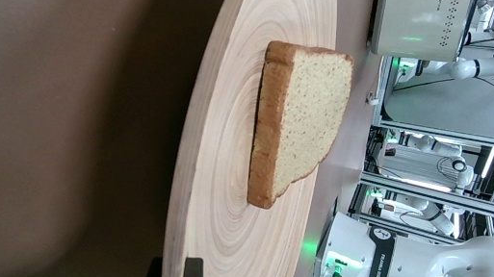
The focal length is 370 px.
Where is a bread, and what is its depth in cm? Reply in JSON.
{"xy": [306, 81], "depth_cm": 24.6}
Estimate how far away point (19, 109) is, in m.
0.113
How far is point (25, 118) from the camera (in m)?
0.116
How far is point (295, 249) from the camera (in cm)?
36.3
